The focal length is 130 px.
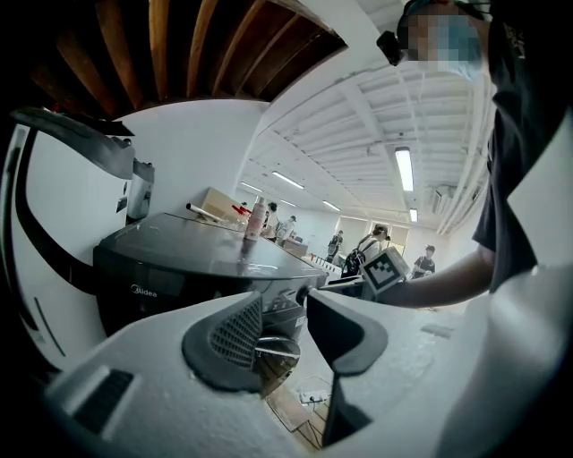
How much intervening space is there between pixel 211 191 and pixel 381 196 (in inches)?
161.42

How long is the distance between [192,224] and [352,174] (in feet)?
11.16

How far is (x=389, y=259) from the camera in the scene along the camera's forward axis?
0.701 ft

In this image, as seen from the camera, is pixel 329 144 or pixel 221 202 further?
pixel 329 144

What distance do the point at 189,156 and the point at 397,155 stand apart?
98.24 inches

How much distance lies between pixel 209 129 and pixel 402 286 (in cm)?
192.7

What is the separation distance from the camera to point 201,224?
602mm

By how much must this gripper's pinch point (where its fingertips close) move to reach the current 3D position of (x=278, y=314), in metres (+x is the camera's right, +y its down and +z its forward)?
(-0.029, 0.172, 0.201)

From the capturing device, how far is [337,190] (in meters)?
4.13

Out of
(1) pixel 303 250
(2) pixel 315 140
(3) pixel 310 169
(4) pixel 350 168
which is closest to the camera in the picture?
(2) pixel 315 140

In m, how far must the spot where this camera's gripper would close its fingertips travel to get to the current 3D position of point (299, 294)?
0.28

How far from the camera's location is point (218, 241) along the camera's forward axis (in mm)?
436

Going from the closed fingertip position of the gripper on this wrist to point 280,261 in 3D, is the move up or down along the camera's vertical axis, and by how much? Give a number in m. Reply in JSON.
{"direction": "down", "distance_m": 0.063}

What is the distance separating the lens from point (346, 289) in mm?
263

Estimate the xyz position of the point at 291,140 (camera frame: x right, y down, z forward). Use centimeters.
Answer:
(8.6, -173.9, 248.3)

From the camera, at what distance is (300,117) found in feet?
5.83

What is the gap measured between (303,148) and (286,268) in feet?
9.49

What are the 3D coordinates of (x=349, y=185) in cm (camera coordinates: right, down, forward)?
(179.6, -117.9, 362.0)

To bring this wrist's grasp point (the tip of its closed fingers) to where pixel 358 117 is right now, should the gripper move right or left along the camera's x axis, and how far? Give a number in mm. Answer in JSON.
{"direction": "right", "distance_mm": 951}

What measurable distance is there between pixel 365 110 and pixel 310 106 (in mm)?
765

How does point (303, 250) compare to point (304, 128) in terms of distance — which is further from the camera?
point (303, 250)

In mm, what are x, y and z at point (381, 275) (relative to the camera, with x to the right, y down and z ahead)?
(176, 92, 214)

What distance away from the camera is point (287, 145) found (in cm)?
255.4

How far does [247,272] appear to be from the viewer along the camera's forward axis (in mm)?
271

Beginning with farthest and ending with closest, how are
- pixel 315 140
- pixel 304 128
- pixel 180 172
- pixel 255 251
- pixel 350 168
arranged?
pixel 350 168, pixel 315 140, pixel 304 128, pixel 180 172, pixel 255 251

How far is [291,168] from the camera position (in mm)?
3696

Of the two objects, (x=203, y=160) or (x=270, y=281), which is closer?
(x=270, y=281)
